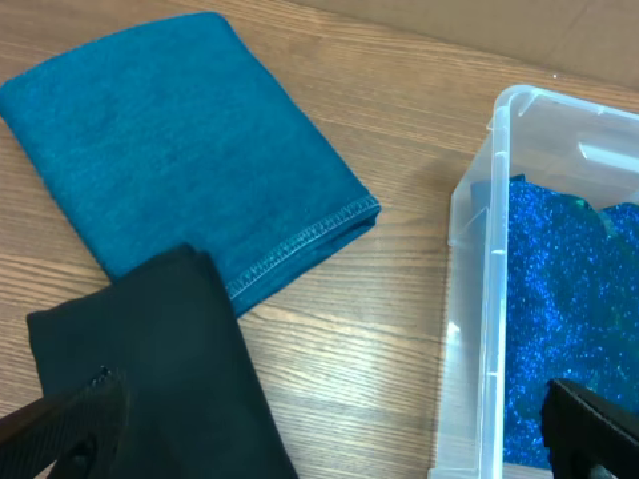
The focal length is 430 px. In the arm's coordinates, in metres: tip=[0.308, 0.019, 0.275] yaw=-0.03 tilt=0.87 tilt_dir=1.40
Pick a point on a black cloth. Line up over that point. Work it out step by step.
Black cloth: at (152, 327)
Where the gripper would land: (274, 414)
Gap right in the picture ≈ -0.088 m
Gap up in the picture ≈ 0.052 m
Picture right, in the arm's axes = (cos(yaw), sin(yaw)) = (cos(-0.03), sin(-0.03)) = (1.000, -0.030)
Picture up, in the arm's axes = (-sin(yaw), cos(yaw)) = (0.030, 1.000)
Move = gap right * picture right + gap up * picture up = -0.088 * (1.000, -0.030) + 0.052 * (0.030, 1.000) = (-0.086, 0.055) m
Goal = tip + move = (0.308, 0.019) + (-0.086, 0.055) = (0.222, 0.074) m
Distance to move = sqrt((-0.086)^2 + 0.055^2) = 0.102 m
Lined up already (within 0.02 m)? 0.102 >= 0.02, so no
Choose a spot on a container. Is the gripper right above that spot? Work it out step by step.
Container: at (602, 153)
Where the gripper would land: (274, 414)
Gap right in the picture ≈ 0.274 m
Gap up in the picture ≈ 0.215 m
Picture right, in the arm's axes = (cos(yaw), sin(yaw)) = (cos(-0.03), sin(-0.03)) = (1.000, -0.030)
Picture up, in the arm's axes = (-sin(yaw), cos(yaw)) = (0.030, 1.000)
Move = gap right * picture right + gap up * picture up = 0.274 * (1.000, -0.030) + 0.215 * (0.030, 1.000) = (0.280, 0.207) m
Goal = tip + move = (0.308, 0.019) + (0.280, 0.207) = (0.588, 0.226) m
Distance to move = sqrt(0.280^2 + 0.207^2) = 0.348 m
Lined up (within 0.02 m)? 0.348 >= 0.02, so no
